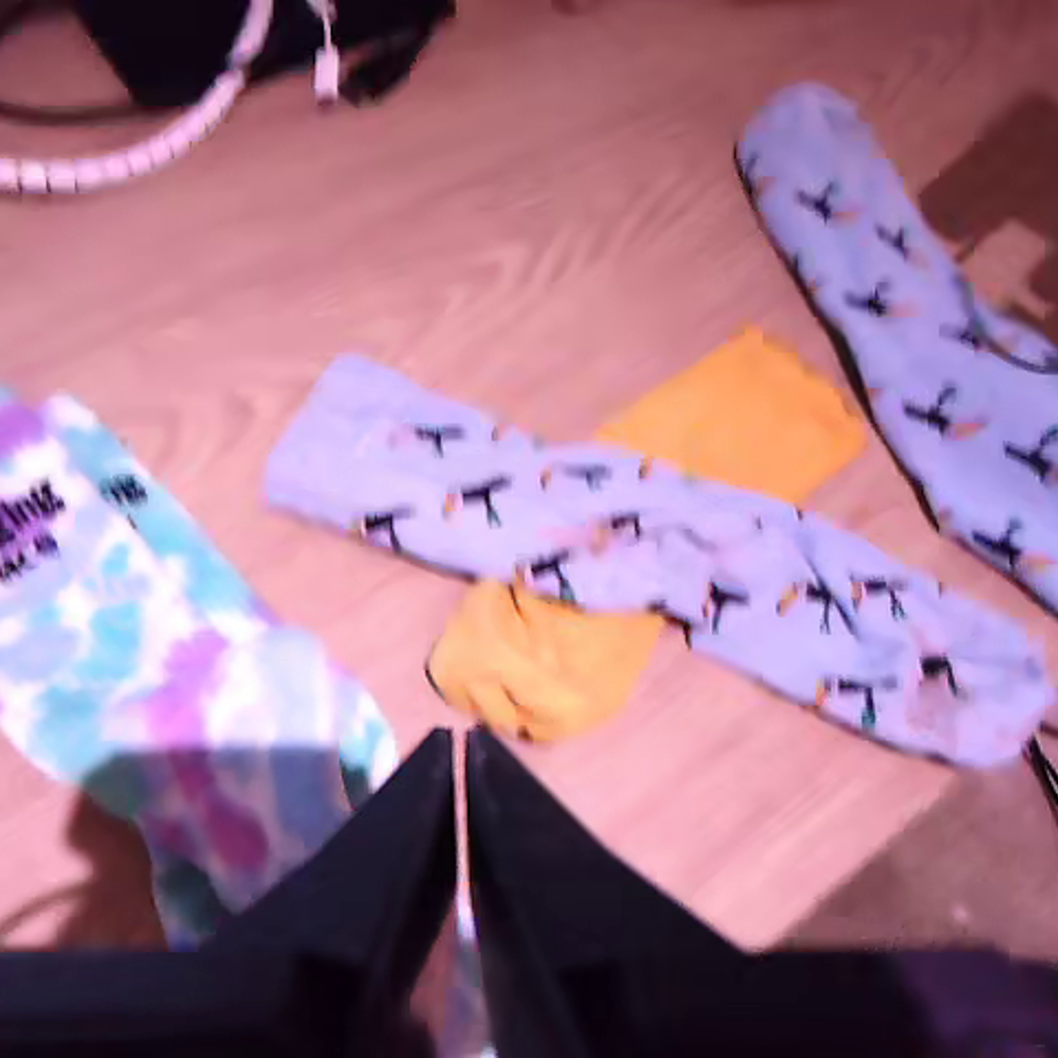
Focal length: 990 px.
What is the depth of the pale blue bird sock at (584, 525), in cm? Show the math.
Actual size ≈ 29.8 cm
Edge pixels: (298, 415), (1050, 706)
Size in pixels = sqrt((1050 - 298)^2 + (706 - 415)^2) = 806 px
Distance = focal length * actual size / size in pixels = 990 * 29.8 / 806 = 36.6 cm
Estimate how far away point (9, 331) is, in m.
0.415
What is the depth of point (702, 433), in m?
0.412
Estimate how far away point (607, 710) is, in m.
0.343
